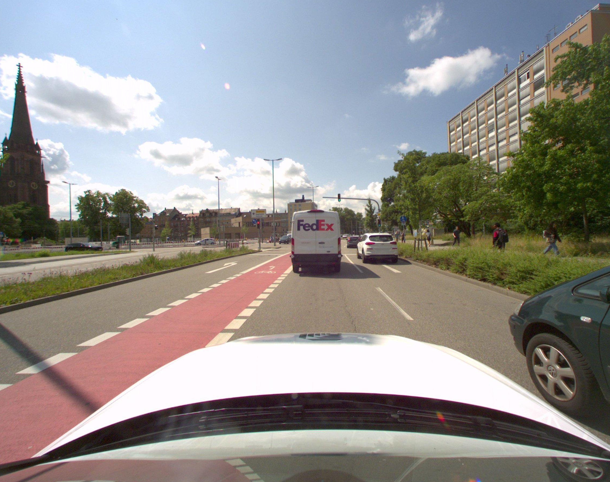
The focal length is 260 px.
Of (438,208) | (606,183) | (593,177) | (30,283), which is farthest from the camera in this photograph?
(438,208)

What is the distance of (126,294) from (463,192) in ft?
103

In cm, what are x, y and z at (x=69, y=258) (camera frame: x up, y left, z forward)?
(-133, 1825, 2126)

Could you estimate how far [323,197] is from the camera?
28249 millimetres

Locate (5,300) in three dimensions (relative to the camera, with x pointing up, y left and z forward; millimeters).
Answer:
(-1273, 6538, 6087)

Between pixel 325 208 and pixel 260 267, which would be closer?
pixel 325 208

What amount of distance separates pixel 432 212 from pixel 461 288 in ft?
69.6

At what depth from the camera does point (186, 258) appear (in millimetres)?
14163

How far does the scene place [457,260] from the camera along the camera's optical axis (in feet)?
29.7

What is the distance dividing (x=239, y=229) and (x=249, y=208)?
48.3 metres

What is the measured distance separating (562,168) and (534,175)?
1720mm

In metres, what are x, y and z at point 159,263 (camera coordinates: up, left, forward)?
(-0.96, 6.35, 11.84)

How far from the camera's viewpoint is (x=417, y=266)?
1200 cm

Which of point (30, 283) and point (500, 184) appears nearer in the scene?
point (30, 283)

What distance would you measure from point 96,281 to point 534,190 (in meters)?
18.0

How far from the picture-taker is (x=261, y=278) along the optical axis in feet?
31.4

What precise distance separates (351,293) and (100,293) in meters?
6.86

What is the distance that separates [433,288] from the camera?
284 inches

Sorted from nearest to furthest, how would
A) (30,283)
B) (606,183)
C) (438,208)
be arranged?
(30,283) → (606,183) → (438,208)

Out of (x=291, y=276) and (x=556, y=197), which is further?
(x=556, y=197)

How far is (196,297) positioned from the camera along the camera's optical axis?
668 centimetres

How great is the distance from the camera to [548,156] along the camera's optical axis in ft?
36.7

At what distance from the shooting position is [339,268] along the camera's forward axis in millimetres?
10616
